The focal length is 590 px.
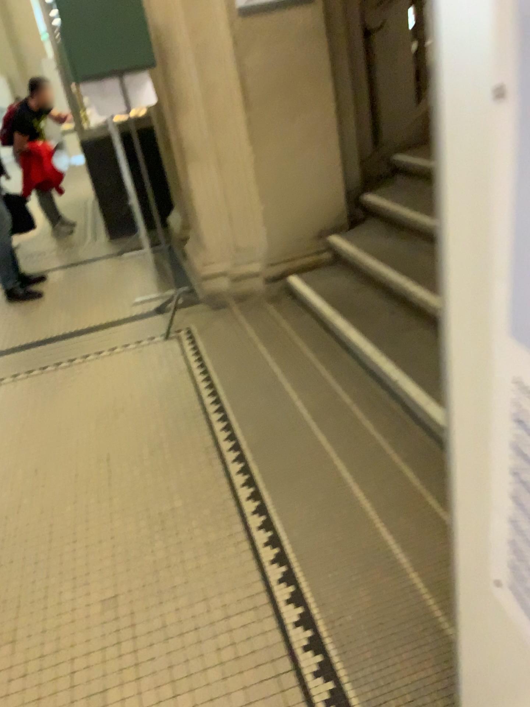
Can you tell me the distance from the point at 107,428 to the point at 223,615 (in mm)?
1257

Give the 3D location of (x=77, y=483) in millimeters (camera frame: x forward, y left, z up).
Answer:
(2387, 760, -531)

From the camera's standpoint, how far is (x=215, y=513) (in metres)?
2.09

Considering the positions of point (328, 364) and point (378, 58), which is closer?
point (328, 364)

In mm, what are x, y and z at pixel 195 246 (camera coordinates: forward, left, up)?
(3861, 456, 688)

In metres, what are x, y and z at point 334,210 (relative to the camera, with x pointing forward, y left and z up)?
(3.66, -0.42, 0.87)

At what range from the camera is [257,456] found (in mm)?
2340

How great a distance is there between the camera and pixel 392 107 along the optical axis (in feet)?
12.9

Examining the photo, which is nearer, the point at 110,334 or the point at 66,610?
the point at 66,610

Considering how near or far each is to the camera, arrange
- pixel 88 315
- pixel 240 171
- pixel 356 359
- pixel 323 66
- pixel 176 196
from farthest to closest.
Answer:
pixel 88 315, pixel 176 196, pixel 240 171, pixel 323 66, pixel 356 359

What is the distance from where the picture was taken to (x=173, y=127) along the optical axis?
362 centimetres

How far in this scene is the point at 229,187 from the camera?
11.9 feet

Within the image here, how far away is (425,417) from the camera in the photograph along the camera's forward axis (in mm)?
2184

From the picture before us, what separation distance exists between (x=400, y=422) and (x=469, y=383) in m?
1.62

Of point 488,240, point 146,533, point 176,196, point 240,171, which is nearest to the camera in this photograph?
point 488,240

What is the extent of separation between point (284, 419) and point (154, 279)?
6.88ft

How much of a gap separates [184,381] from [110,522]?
986 millimetres

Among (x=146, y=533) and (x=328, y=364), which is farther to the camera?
(x=328, y=364)

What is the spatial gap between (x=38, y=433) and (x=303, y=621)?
1.69 metres

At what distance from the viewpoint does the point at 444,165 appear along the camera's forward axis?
718 millimetres

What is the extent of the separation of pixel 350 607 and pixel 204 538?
1.86 feet

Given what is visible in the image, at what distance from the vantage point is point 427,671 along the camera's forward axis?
1447 mm

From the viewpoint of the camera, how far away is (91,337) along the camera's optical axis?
3.76m
